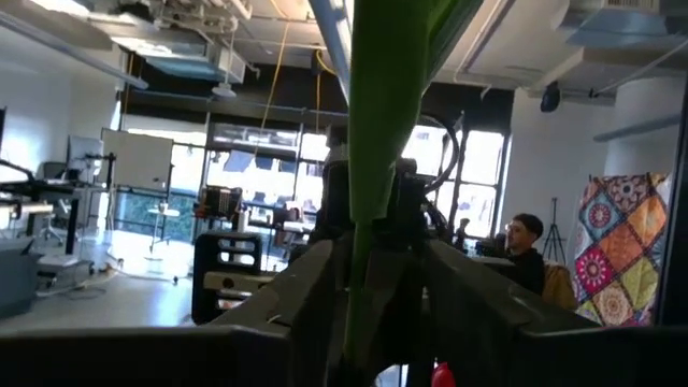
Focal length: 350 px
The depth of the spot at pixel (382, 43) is 0.07 m.
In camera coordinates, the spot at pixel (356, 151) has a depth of 0.09 m.
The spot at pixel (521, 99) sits 4.79 m from the camera.
